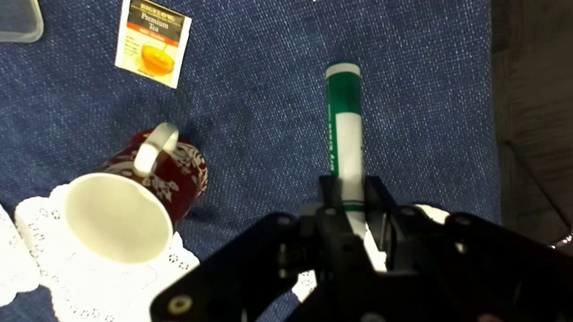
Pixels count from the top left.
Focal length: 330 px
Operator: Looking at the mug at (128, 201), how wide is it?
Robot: Around 3.2 inches, I'd say.
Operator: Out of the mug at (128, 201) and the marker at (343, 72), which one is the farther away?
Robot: The mug.
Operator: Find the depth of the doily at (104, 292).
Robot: Maybe 16.7 inches.
